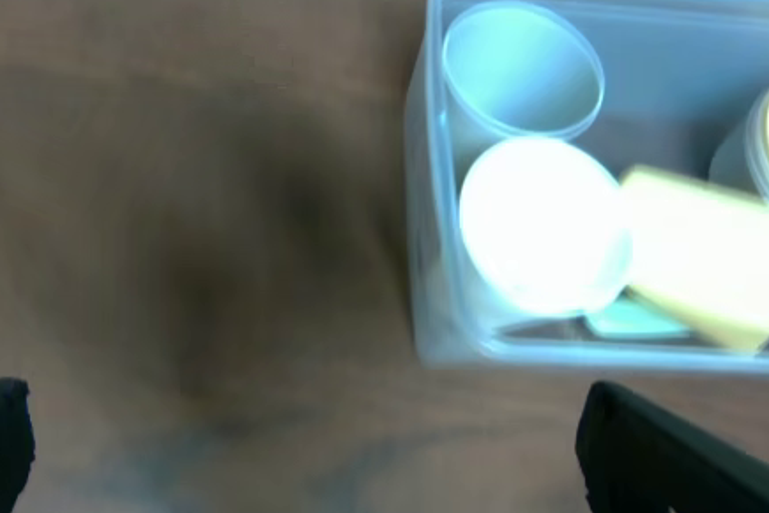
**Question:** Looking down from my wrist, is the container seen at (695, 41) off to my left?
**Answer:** No.

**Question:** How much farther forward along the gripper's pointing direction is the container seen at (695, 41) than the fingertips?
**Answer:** Roughly 10.4 in.

